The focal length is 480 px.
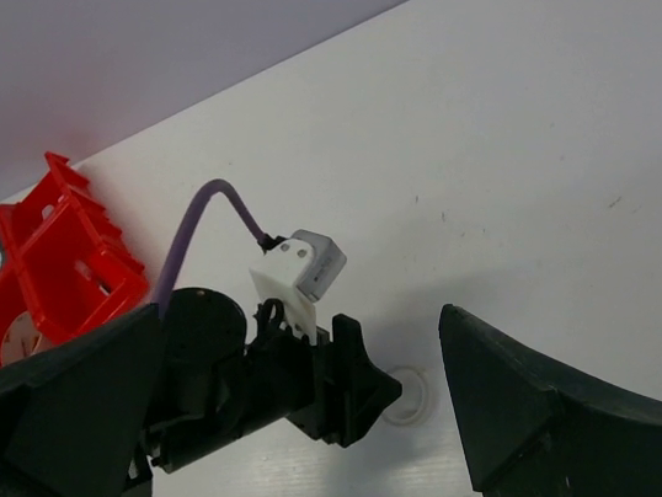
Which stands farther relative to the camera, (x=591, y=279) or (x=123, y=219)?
(x=123, y=219)

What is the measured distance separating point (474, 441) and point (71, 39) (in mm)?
713

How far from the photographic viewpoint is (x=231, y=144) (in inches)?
26.32

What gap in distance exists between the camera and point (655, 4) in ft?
1.566

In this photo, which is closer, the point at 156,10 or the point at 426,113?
the point at 426,113

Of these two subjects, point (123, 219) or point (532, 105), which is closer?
point (532, 105)

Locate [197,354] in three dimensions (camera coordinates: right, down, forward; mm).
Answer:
(-67, 53, 240)

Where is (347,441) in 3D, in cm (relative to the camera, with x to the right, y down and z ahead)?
(1.2, 14.2, 35.3)

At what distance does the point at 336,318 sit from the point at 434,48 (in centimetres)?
39.1

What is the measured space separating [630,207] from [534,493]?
0.402 m

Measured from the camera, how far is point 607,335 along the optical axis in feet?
1.252

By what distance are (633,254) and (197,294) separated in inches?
13.65

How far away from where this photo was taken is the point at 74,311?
629 mm

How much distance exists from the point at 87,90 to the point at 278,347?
1.890 ft

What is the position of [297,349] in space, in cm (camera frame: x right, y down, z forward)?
(-2.4, 7.0, 33.3)

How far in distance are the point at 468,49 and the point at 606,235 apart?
0.270 m

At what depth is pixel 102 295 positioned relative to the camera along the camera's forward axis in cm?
65.1

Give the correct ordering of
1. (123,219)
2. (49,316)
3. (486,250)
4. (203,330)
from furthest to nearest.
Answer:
1. (123,219)
2. (49,316)
3. (486,250)
4. (203,330)

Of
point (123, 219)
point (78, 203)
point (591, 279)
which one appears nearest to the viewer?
point (591, 279)

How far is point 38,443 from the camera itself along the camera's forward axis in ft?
0.271

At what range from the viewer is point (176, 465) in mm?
285

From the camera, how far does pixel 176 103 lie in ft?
2.440

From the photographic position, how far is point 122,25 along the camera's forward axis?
61.8cm
